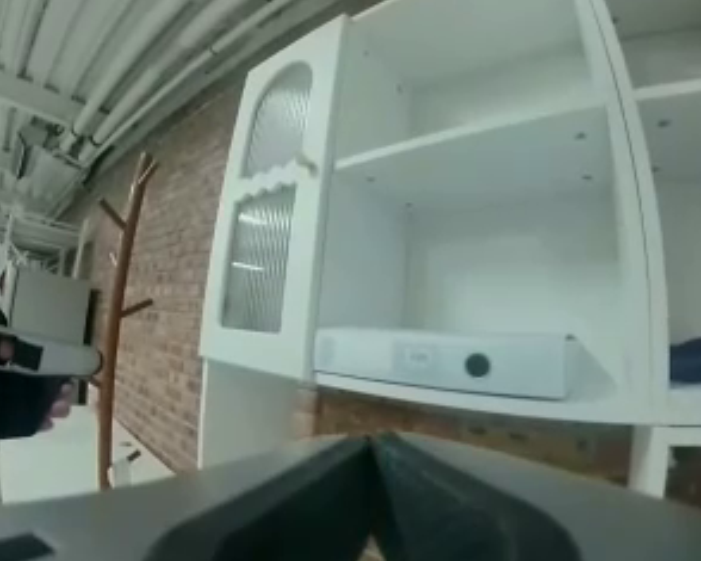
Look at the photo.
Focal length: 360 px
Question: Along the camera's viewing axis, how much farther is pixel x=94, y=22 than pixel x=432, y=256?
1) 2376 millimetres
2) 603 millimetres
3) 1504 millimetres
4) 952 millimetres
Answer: 4) 952 millimetres

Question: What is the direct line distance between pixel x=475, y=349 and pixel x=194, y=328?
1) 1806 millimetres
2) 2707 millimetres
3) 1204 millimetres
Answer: 3) 1204 millimetres

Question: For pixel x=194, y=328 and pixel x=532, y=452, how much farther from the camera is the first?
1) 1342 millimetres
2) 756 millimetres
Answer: 2) 756 millimetres

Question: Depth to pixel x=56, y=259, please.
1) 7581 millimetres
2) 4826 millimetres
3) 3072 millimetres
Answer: 3) 3072 millimetres

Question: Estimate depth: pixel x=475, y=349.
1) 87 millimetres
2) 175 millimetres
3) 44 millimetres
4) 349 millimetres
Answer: 4) 349 millimetres

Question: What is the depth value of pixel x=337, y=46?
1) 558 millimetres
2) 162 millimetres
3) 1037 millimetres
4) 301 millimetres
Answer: 1) 558 millimetres

